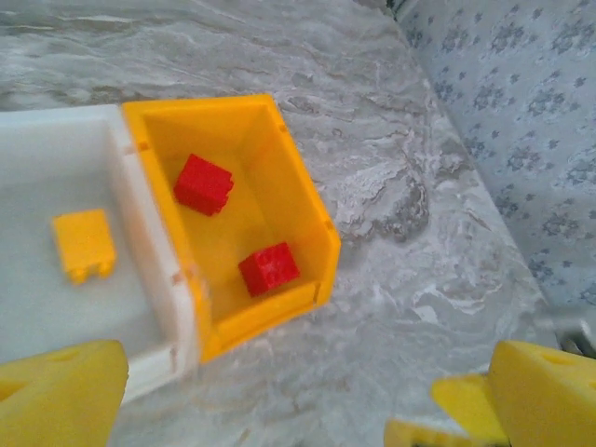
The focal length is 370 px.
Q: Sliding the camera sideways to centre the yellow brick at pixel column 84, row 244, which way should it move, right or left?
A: left
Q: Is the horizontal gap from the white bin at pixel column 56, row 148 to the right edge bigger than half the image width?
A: yes
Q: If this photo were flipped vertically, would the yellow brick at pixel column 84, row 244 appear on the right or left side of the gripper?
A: left
